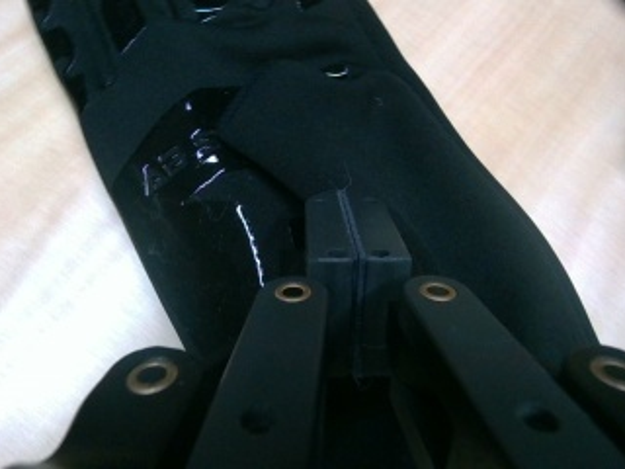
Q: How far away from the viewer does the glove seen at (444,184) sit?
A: 11.2 centimeters.
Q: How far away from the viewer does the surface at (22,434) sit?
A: 10.3 centimeters.
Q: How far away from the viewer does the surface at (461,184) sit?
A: 11.1 centimeters.
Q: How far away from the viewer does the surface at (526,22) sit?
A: 14.9 centimeters.
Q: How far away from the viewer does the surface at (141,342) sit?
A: 11.0 centimeters.
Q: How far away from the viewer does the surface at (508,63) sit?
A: 14.3 centimeters.
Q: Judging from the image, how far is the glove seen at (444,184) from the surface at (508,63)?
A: 6.3 centimeters.
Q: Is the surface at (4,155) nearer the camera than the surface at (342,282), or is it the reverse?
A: The surface at (342,282).
